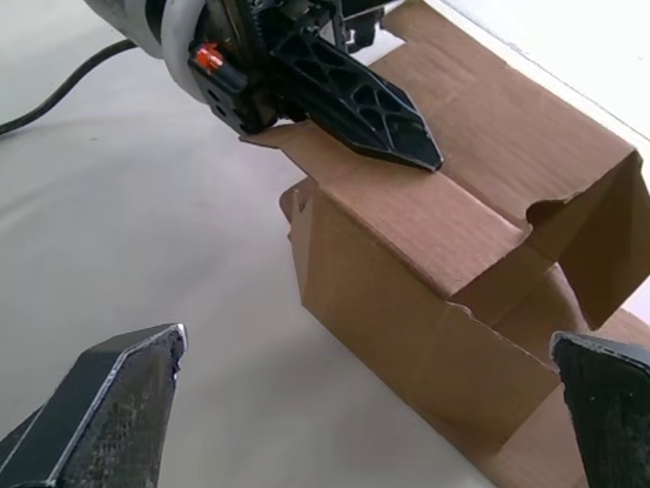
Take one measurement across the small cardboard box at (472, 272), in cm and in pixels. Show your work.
True span ≈ 12.1 cm
Opposite edges: (379, 375), (604, 129)
Apparent span = √((604 - 379)² + (375 - 129)²) = 333 px
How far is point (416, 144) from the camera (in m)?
0.176
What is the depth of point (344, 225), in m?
0.172
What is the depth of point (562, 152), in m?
0.182
